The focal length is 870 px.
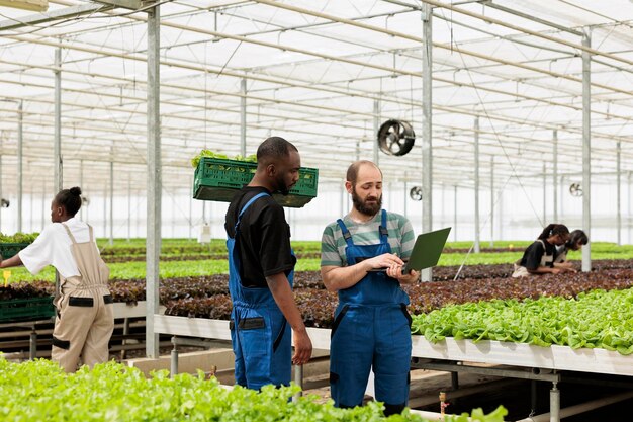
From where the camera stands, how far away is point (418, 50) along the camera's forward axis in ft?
53.5

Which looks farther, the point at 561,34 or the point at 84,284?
the point at 561,34

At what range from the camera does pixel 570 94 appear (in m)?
21.2

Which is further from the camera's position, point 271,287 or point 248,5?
point 248,5

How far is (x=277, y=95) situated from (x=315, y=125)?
7.42 m

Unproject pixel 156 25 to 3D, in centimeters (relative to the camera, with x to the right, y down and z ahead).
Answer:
(-143, -165, 777)

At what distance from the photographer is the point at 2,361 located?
3869 mm

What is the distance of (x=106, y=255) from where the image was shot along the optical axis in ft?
74.4

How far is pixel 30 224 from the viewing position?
164ft

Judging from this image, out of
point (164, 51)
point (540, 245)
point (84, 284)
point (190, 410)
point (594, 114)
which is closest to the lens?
point (190, 410)

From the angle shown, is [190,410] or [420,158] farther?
[420,158]

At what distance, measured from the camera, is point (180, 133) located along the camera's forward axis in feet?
97.0

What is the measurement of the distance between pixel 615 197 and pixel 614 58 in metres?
33.4

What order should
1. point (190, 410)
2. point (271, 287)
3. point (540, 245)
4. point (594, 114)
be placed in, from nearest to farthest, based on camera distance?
1. point (190, 410)
2. point (271, 287)
3. point (540, 245)
4. point (594, 114)

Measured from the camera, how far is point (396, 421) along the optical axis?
261cm

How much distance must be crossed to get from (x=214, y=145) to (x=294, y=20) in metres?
19.7

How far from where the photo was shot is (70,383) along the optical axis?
3400 millimetres

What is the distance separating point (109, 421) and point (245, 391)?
61 centimetres

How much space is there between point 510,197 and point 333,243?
149ft

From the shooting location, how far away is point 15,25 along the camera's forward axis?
301 inches

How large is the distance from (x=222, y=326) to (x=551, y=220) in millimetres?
42672

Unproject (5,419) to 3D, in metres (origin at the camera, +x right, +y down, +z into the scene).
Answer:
(-0.93, 0.62, 2.60)

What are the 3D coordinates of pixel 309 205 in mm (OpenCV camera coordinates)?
(-381, -293, 50531)
